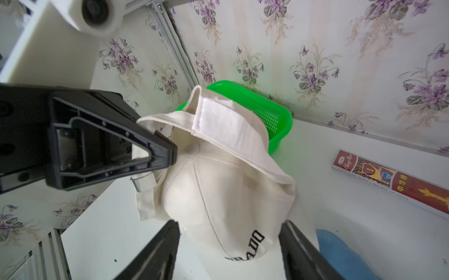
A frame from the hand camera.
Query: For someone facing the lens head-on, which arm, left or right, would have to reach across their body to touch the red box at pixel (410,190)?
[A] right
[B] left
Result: [A] right
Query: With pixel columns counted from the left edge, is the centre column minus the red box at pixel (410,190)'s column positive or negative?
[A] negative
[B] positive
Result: [A] negative
